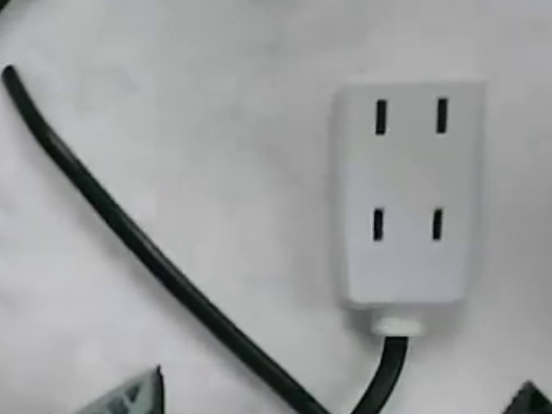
[request] Taking 250mm as the threshold, is the outlet block at column 409, row 192 beyond it from the camera? Answer yes or no.
[reply] no
[request] Depth to the spot at pixel column 79, row 48, please.
[reply] about 172mm
[request] Find the depth of the spot at pixel column 45, row 182.
[reply] about 176mm
[request] how far away is the spot at pixel column 144, row 302 from the camera in this shot
[reply] about 178mm
